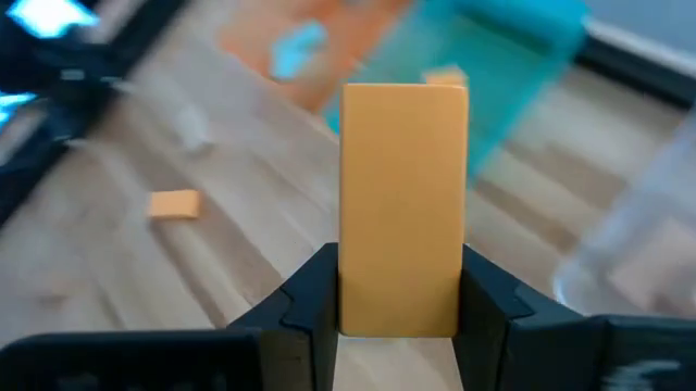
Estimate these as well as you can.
Q: Give your best guess for how wide the orange-tan block is. No need to be exact.
A: Maybe 29 mm.
Q: What does the orange-tan block measure lengthwise? No need to be exact.
A: I'd put the orange-tan block at 60 mm.
